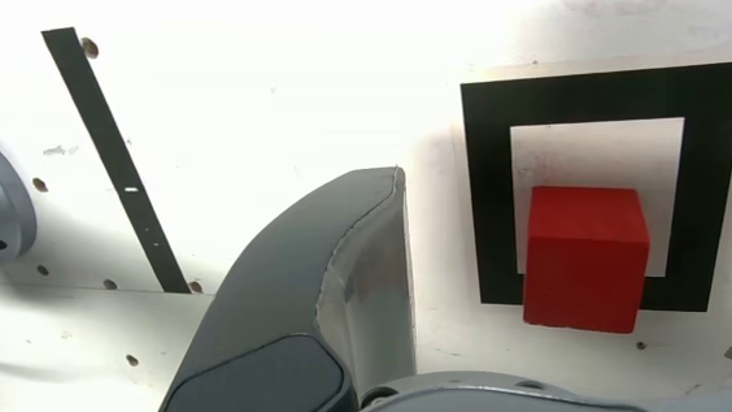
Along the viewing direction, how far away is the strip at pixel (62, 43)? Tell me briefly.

23.2 centimetres or so.

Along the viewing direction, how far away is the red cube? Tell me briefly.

16.7 centimetres or so.

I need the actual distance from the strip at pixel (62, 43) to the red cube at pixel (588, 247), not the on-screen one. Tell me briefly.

Roughly 24.5 centimetres.

